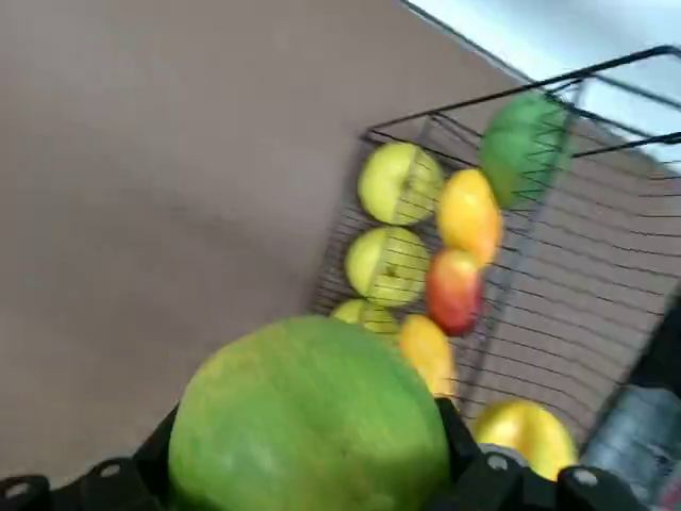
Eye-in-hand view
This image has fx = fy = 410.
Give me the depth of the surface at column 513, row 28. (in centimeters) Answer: Approx. 60.5 cm
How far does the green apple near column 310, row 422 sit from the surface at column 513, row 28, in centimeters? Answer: Approx. 68.4 cm
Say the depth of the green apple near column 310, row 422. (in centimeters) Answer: Approx. 9.9 cm
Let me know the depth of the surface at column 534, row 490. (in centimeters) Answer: Approx. 9.4 cm
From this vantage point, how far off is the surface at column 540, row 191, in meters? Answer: Approx. 0.376 m
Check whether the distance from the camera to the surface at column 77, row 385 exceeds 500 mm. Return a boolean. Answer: True
